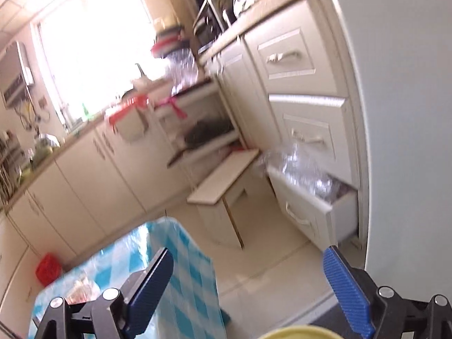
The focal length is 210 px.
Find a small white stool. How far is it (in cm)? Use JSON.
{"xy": [209, 197], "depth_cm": 79.4}
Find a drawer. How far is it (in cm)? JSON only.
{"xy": [293, 48], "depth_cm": 38.6}
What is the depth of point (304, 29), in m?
0.318
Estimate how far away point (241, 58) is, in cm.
62.0
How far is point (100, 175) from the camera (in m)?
1.109
